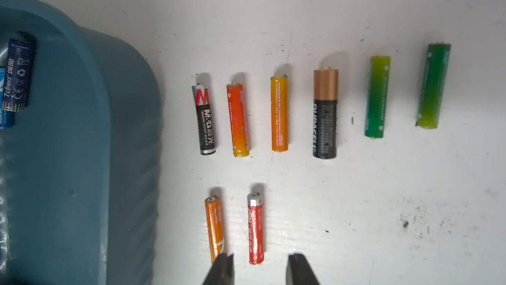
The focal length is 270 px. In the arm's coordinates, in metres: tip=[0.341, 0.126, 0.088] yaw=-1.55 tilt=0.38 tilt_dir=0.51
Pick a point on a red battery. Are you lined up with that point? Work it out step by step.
Red battery: pixel (253, 199)
Spot straight below the gripper: (277, 182)
Error right in the image ~ -0.013 m
Error up in the image ~ -0.008 m
Image right, in the arm's axes = (cos(yaw), sin(yaw)) = (cos(-1.55), sin(-1.55)) = (0.021, -1.000)
Image up, in the arm's axes = (-sin(yaw), cos(yaw)) = (1.000, 0.021)
Move = error right * image right + error up * image up = -0.013 * (0.021, -1.000) + (-0.008) * (1.000, 0.021) = (-0.008, 0.013) m
Target = tip + move = (0.341, 0.126) + (-0.008, 0.013) = (0.333, 0.139) m
Distance to move = sqrt((-0.008)**2 + 0.013**2) = 0.015 m
Lined up (within 0.02 m)? 0.015 < 0.02, so yes
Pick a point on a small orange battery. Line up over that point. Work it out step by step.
Small orange battery: pixel (234, 89)
Spot straight below the gripper: (277, 182)
Error right in the image ~ -0.025 m
Error up in the image ~ 0.057 m
Image right, in the arm's axes = (cos(yaw), sin(yaw)) = (cos(-1.55), sin(-1.55)) = (0.021, -1.000)
Image up, in the arm's axes = (-sin(yaw), cos(yaw)) = (1.000, 0.021)
Move = error right * image right + error up * image up = -0.025 * (0.021, -1.000) + 0.057 * (1.000, 0.021) = (0.056, 0.026) m
Target = tip + move = (0.341, 0.126) + (0.056, 0.026) = (0.397, 0.152) m
Distance to move = sqrt(0.056**2 + 0.026**2) = 0.062 m
Lined up before the move (within 0.02 m)? 0.062 >= 0.02, so no
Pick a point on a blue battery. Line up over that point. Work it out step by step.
Blue battery: pixel (20, 48)
Spot straight below the gripper: (277, 182)
Error right in the image ~ -0.175 m
Error up in the image ~ 0.082 m
Image right, in the arm's axes = (cos(yaw), sin(yaw)) = (cos(-1.55), sin(-1.55)) = (0.021, -1.000)
Image up, in the arm's axes = (-sin(yaw), cos(yaw)) = (1.000, 0.021)
Move = error right * image right + error up * image up = -0.175 * (0.021, -1.000) + 0.082 * (1.000, 0.021) = (0.078, 0.177) m
Target = tip + move = (0.341, 0.126) + (0.078, 0.177) = (0.419, 0.303) m
Distance to move = sqrt(0.078**2 + 0.177**2) = 0.193 m
Lined up before the move (within 0.02 m)? 0.193 >= 0.02, so no
